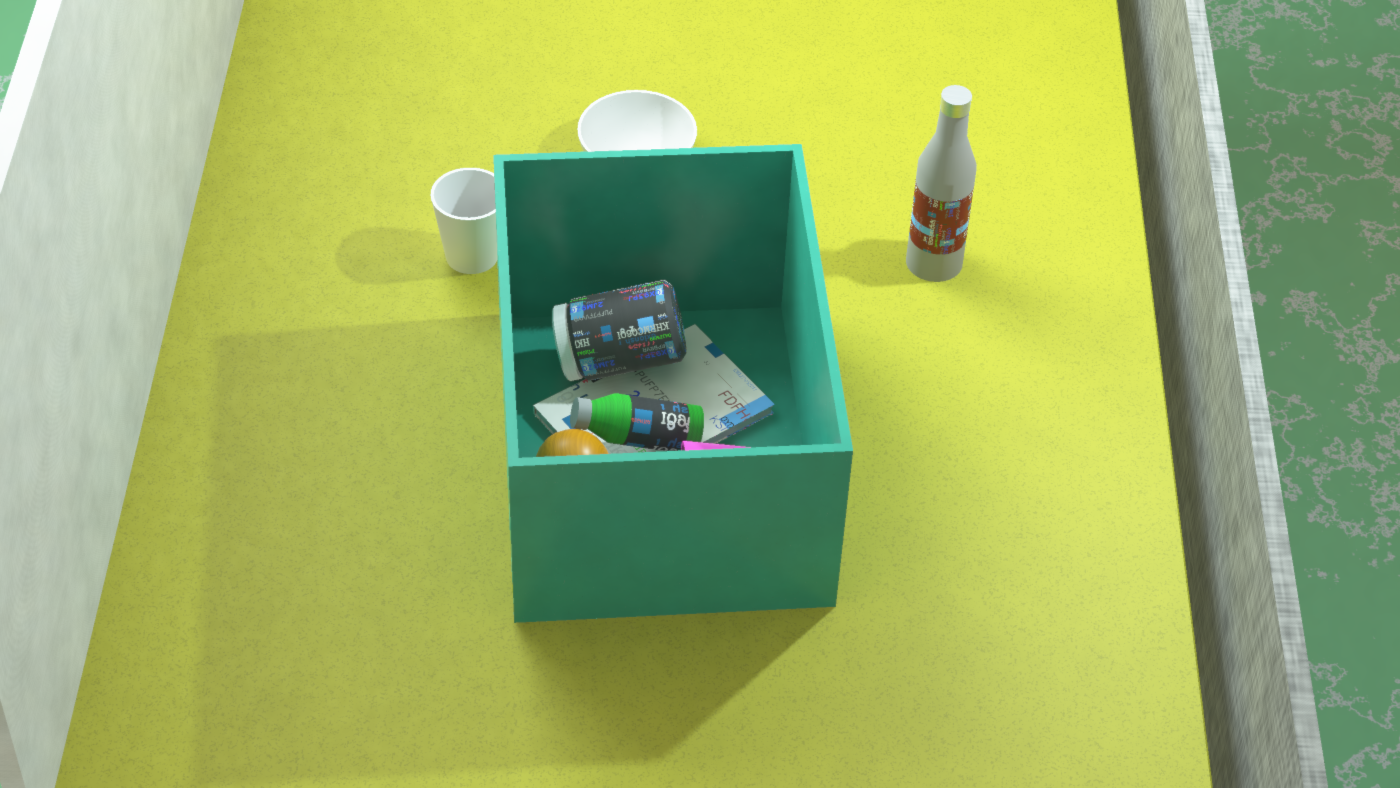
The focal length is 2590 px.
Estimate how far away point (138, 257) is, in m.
2.50
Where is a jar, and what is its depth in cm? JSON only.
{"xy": [619, 331], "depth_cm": 252.7}
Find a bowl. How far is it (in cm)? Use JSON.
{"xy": [636, 123], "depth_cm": 284.7}
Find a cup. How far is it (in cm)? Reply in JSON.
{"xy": [467, 218], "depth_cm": 263.2}
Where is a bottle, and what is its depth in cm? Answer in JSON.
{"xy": [943, 193], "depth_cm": 262.5}
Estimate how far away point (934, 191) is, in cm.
262.7
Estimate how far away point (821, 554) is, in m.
2.36
